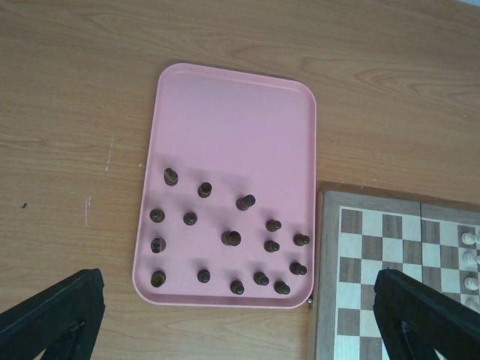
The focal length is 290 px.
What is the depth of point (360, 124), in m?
0.44
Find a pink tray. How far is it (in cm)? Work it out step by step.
Location: (234, 130)
Edge pixels: (222, 306), (229, 71)
Size in pixels = sqrt((229 - 222)**2 + (306 - 71)**2) = 235 px
Real size ~ 30.8 cm
Depth = focal length * real size / size in pixels = 290 * 30.8 / 235 = 38.0 cm
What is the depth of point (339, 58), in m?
0.46
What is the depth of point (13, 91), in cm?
35.9
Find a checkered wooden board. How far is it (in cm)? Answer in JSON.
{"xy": [418, 247], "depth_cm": 39.0}
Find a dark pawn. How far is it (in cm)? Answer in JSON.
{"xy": [247, 202], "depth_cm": 33.7}
